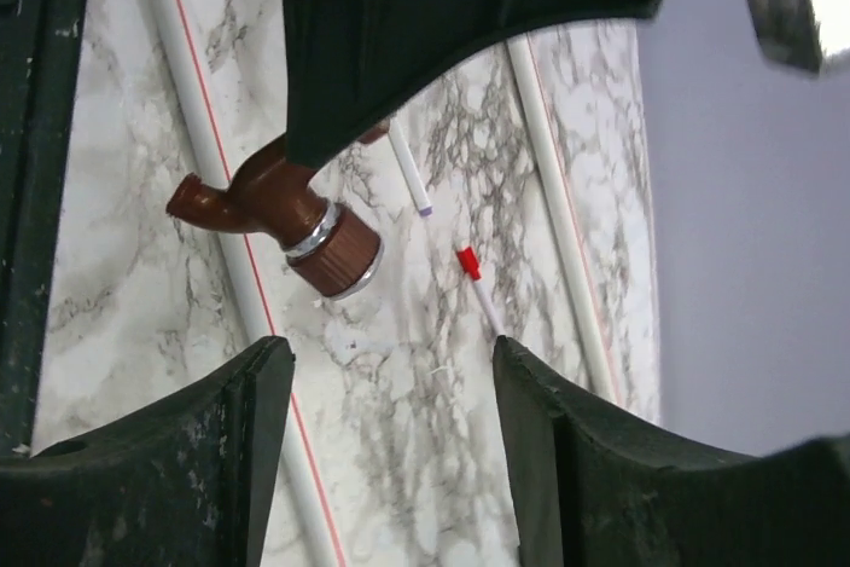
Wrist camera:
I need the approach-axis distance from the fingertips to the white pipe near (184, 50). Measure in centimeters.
about 26cm
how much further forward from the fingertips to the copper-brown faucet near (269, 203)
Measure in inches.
about 3in
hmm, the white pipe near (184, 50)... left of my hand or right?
left
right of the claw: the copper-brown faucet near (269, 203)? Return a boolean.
false
